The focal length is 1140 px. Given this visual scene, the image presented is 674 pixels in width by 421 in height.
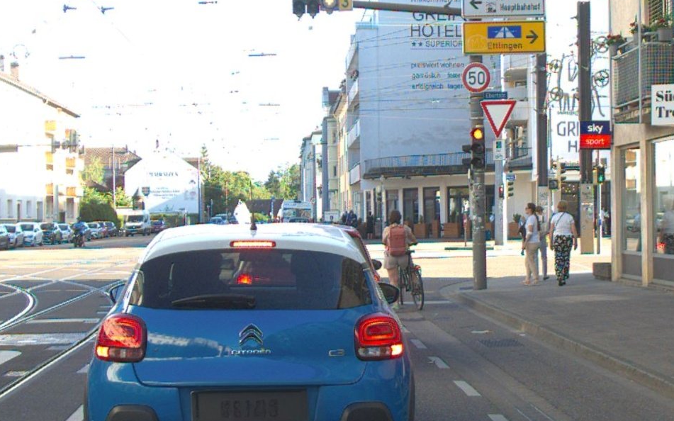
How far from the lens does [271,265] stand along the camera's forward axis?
18.9 feet

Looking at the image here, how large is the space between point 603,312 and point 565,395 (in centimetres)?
641

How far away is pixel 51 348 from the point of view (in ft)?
44.7

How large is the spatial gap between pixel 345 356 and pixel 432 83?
69375mm

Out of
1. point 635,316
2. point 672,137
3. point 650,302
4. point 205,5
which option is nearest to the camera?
point 635,316

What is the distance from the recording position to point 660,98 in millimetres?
17721

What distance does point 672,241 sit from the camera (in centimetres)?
2306

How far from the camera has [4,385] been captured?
10.8 meters

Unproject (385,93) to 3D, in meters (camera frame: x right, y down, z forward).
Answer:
(3.19, -7.23, 74.01)

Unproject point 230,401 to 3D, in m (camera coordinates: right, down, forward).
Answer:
(-0.51, 0.87, 5.50)

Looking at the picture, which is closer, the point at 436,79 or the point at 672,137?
the point at 672,137

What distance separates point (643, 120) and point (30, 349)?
10.7 meters

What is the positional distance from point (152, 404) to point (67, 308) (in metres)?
14.6

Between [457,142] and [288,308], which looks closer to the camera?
[288,308]

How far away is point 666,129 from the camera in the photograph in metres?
19.8

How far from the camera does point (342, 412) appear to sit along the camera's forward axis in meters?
5.53

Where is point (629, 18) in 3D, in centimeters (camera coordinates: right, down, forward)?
(567, -355, 2201)

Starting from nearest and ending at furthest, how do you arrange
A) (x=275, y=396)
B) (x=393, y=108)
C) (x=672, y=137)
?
1. (x=275, y=396)
2. (x=672, y=137)
3. (x=393, y=108)

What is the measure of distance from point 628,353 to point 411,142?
62.6 metres

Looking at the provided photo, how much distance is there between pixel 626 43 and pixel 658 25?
4.55 feet

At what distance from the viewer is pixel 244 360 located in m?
5.55

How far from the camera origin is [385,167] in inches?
2911

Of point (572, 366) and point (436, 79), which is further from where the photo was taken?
point (436, 79)
